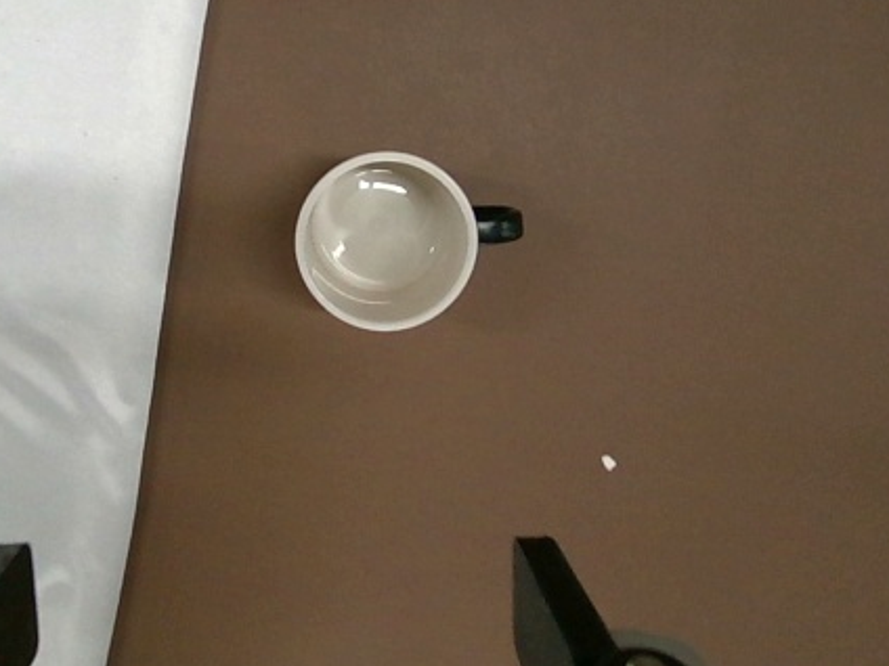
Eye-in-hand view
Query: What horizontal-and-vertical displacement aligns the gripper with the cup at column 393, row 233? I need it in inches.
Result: right: 2.1, up: 1.3
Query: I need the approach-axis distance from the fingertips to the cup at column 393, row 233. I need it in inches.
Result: 13.7
